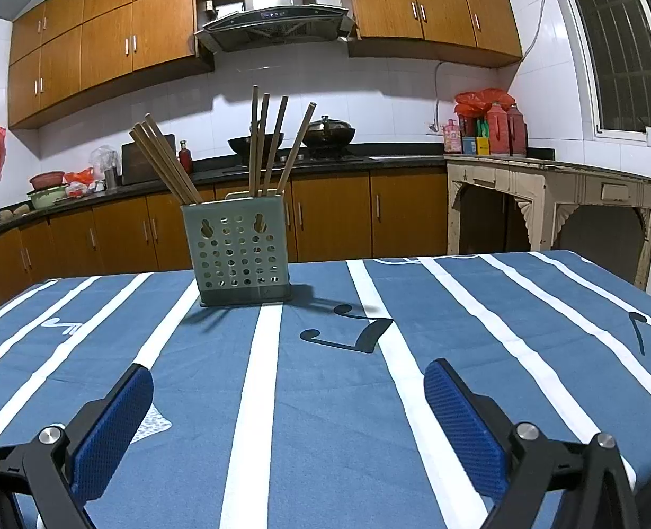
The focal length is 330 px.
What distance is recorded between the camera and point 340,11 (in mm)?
1362

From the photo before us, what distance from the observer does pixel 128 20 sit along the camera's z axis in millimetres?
1299

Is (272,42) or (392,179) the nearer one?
(392,179)

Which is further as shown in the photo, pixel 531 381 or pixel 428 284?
pixel 428 284

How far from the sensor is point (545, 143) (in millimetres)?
1590

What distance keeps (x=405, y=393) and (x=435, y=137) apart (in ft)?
6.96

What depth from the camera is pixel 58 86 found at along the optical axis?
4.493 ft

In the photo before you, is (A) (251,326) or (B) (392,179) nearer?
(A) (251,326)

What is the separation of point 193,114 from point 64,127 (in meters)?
1.16

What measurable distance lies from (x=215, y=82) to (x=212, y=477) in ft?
7.26

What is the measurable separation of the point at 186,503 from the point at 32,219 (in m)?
2.02

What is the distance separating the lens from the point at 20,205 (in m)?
1.63

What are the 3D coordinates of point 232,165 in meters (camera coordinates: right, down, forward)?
(-0.590, -0.645, 1.998)

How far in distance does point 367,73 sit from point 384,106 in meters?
0.25

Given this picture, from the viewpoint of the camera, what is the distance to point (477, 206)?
161.2cm

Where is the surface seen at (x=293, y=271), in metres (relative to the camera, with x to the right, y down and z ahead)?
(-0.053, 0.011, 0.547)

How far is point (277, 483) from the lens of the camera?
17.5 centimetres

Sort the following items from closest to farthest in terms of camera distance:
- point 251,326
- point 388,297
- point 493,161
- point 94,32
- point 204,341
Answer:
point 204,341, point 251,326, point 388,297, point 493,161, point 94,32

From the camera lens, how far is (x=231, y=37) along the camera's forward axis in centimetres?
153.1

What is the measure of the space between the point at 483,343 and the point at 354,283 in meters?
0.22

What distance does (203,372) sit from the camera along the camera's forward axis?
288mm

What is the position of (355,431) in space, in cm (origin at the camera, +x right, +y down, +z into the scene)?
(2.5, 12.2, 21.9)

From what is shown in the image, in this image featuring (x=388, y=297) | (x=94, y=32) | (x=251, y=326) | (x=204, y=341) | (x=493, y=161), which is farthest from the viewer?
(x=94, y=32)
